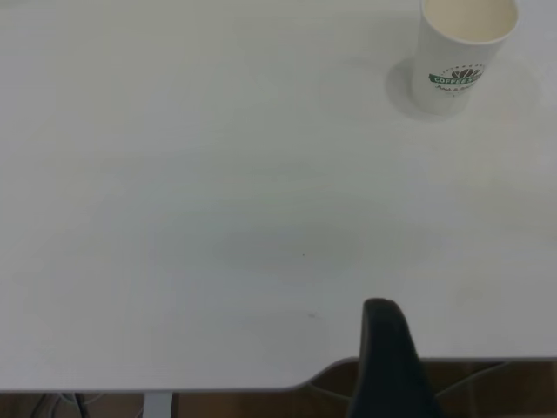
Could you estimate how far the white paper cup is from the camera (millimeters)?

463 millimetres

